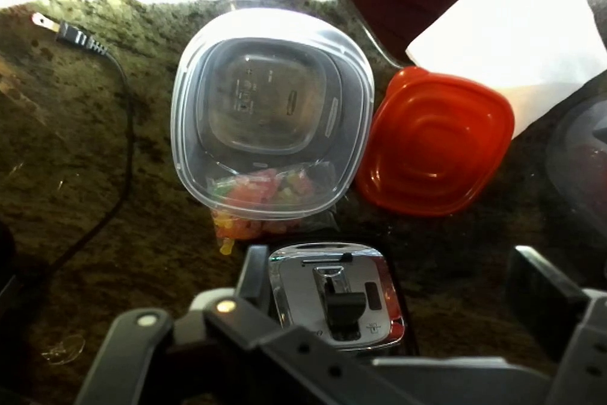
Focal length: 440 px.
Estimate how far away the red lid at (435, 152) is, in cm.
47.9
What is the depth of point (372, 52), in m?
0.419
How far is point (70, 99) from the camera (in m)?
0.400
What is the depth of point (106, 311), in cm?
54.4
